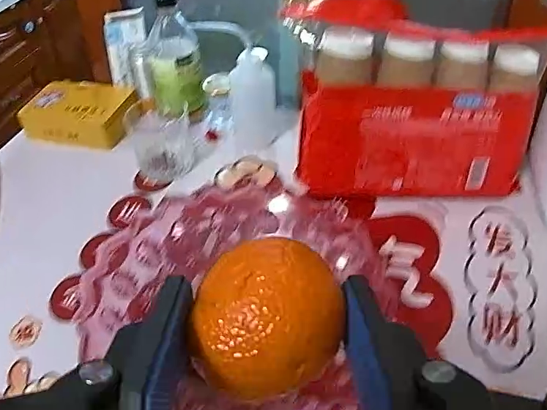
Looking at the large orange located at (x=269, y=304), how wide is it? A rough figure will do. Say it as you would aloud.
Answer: Forty millimetres
